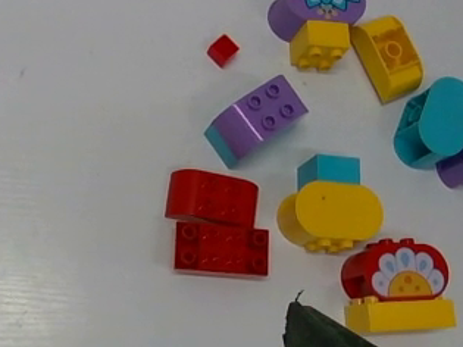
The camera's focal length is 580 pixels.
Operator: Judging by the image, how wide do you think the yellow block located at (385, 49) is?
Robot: ~4.0 centimetres
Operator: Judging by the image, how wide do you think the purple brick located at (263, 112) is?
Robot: ~3.2 centimetres
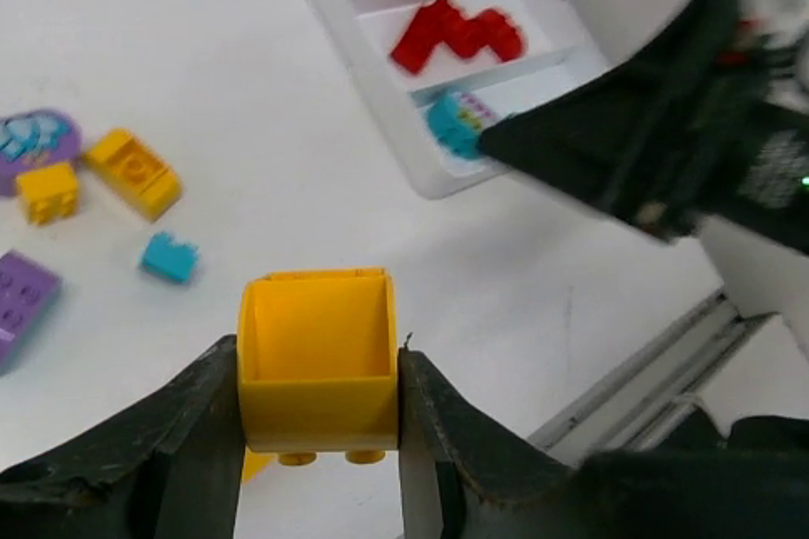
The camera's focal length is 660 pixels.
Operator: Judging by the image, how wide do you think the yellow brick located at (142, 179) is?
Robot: ~3.6 centimetres
